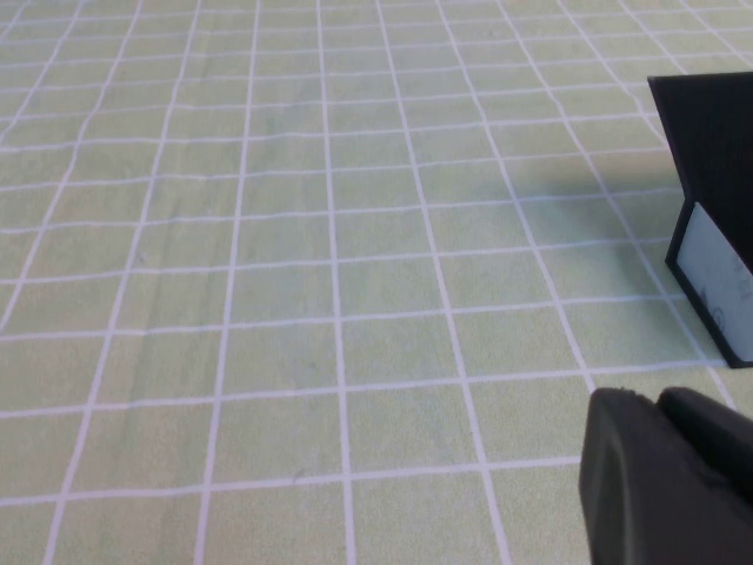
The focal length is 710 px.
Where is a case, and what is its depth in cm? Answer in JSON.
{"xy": [715, 177], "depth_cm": 30.4}
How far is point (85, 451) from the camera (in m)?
0.269
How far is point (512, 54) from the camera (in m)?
0.525
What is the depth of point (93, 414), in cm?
28.2
